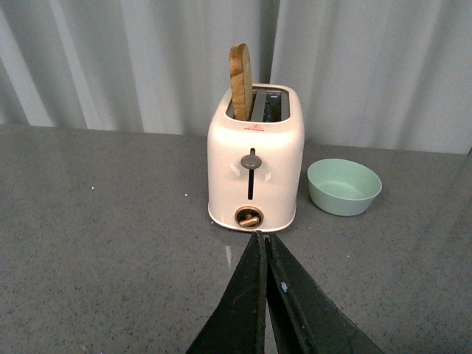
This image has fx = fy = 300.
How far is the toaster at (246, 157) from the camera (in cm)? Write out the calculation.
Actual size ≈ 11.8 cm
Opposite edges: (208, 157), (302, 157)
Apparent size = 302 − 208 = 94 px
Distance = focal length × actual size ÷ apparent size = 300 × 11.8 ÷ 94 = 37.7 cm
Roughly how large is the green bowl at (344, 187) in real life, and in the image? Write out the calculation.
Actual size ≈ 11.4 cm
Opposite edges: (309, 187), (381, 187)
Apparent size = 381 − 309 = 72 px
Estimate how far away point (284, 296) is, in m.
0.072
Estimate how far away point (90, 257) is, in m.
0.394
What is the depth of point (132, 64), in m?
0.627
